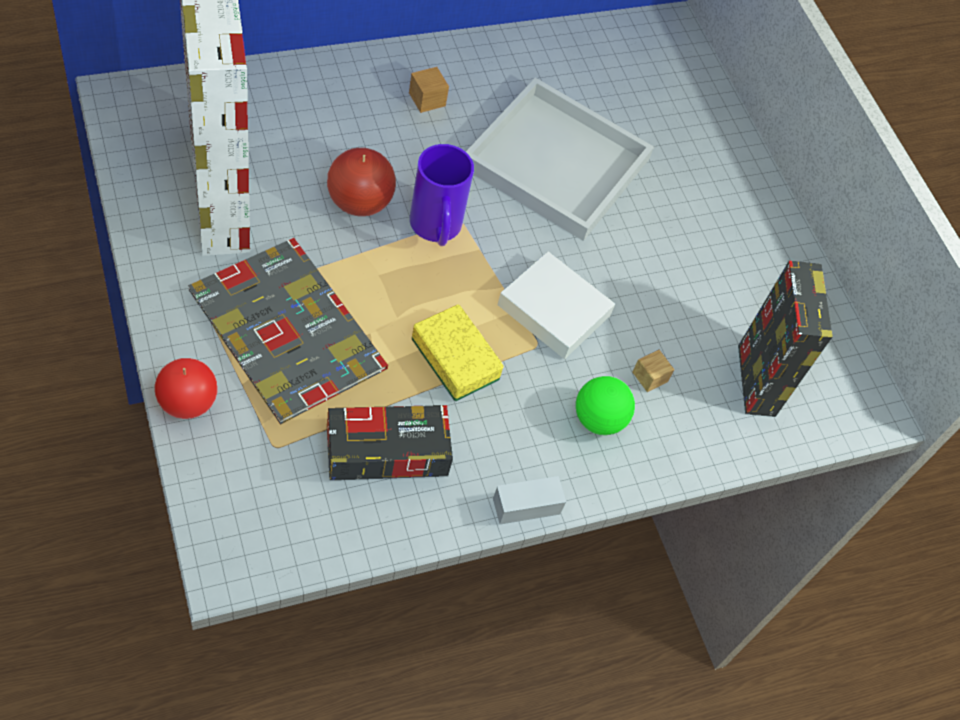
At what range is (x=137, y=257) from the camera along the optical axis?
1.458m

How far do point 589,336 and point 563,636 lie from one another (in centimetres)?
85.8

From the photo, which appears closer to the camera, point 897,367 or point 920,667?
point 897,367

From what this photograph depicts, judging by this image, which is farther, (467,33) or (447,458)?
(467,33)

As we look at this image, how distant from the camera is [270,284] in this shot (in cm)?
145.0

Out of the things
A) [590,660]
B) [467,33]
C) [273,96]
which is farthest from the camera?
[590,660]

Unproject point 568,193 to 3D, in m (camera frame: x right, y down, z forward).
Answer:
(0.113, -0.213, 1.599)

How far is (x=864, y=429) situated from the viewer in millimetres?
1479

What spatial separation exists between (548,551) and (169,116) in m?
1.078

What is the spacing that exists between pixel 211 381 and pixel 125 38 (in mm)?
504

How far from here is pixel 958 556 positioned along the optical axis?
2.379m

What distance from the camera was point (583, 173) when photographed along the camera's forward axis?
5.316 ft

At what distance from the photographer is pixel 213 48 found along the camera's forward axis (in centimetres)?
123.4

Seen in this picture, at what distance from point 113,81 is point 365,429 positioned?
0.607 meters

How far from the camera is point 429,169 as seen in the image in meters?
1.502

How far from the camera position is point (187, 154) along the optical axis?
5.077 feet

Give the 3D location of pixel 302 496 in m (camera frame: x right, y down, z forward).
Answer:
(-0.189, 0.145, 1.331)
